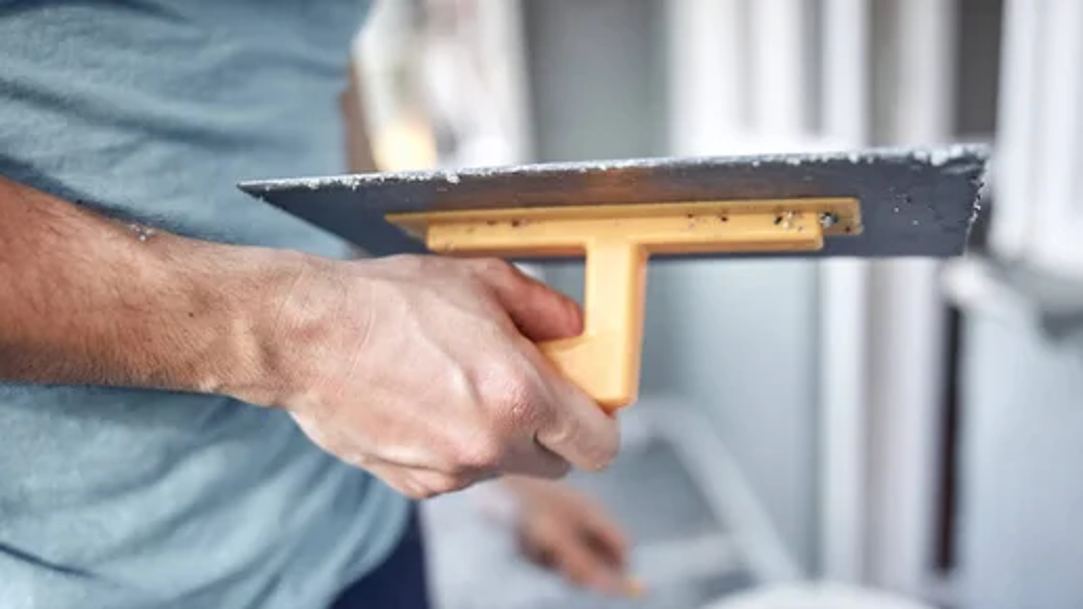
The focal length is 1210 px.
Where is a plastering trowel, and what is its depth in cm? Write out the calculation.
Position in the image: (649, 223)
Edge pixels: (240, 185), (977, 204)
Size in the image = sqrt((977 - 240)**2 + (204 - 185)**2) = 737 px
Actual size ~ 26.6 cm
Depth = focal length * actual size / size in the image = 1210 * 26.6 / 737 = 43.7 cm
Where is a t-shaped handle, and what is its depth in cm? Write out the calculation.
Position in the image: (628, 259)
Edge pixels: (393, 221), (859, 229)
Size in the image = sqrt((859 - 393)**2 + (229 - 221)**2) = 466 px
Actual size ~ 17.5 cm
Depth = focal length * actual size / size in the image = 1210 * 17.5 / 466 = 45.4 cm
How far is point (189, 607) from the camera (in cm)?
52.4
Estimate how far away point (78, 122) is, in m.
0.47
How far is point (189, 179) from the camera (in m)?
0.50
